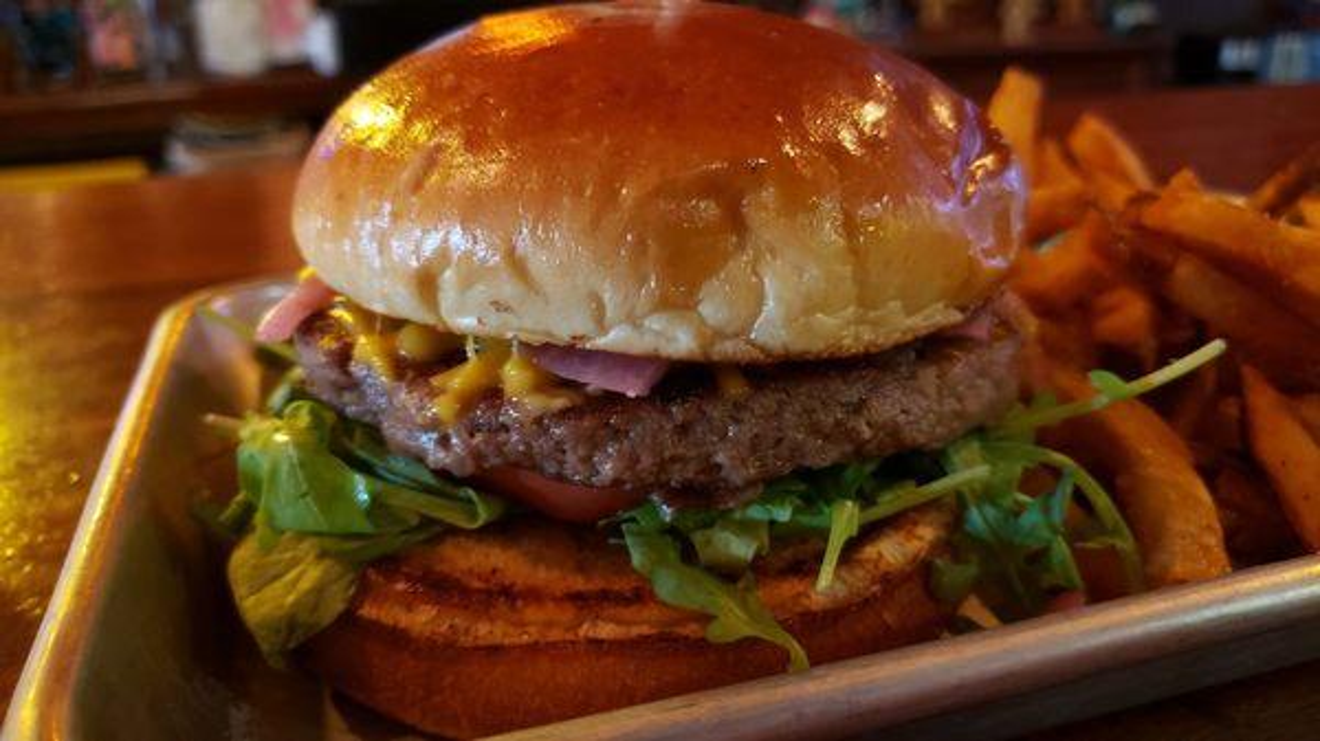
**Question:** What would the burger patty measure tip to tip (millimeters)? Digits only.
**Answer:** 110

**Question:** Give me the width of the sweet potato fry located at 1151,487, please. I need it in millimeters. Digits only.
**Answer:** 15

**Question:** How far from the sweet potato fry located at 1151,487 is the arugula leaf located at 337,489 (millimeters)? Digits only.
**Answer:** 138

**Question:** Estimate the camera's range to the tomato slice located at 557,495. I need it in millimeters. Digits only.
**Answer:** 286

